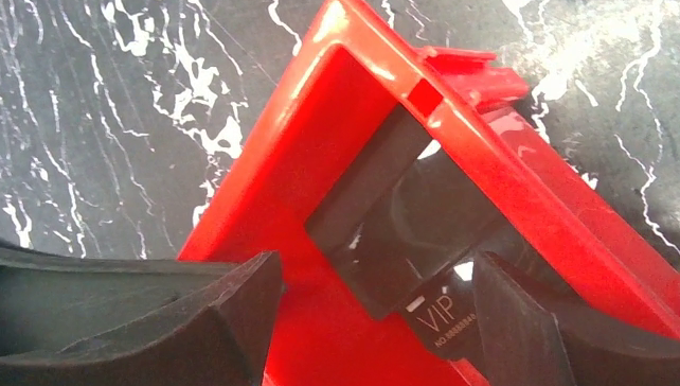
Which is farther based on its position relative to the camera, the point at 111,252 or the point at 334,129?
the point at 111,252

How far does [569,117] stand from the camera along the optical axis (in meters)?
0.167

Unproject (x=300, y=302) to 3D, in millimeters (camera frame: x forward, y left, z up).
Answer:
(179, 15, -43)

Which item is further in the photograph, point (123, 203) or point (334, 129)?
point (123, 203)

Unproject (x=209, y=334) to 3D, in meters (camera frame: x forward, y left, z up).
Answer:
(0.089, 0.025, -0.027)

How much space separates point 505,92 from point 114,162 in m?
0.248

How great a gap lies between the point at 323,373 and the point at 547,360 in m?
0.108

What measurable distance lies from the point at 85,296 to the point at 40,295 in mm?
11

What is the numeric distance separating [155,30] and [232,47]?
0.186ft

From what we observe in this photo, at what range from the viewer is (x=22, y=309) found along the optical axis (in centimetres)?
13.4

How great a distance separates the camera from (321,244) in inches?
7.16

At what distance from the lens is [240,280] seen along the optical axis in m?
0.117

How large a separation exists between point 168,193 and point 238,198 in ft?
0.487

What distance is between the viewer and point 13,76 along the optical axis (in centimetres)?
34.1

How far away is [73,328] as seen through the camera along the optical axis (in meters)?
0.138

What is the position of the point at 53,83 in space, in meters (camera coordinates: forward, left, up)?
(0.319, 0.187, 0.072)

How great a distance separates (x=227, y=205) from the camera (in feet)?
0.497

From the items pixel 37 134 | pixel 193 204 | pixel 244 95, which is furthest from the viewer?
pixel 37 134

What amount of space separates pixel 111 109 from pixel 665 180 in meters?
0.296

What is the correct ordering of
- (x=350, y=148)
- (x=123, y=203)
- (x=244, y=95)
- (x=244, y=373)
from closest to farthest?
(x=244, y=373)
(x=350, y=148)
(x=244, y=95)
(x=123, y=203)

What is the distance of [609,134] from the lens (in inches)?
6.32

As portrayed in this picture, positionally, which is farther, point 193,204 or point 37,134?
point 37,134

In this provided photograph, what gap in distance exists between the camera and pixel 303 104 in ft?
0.429
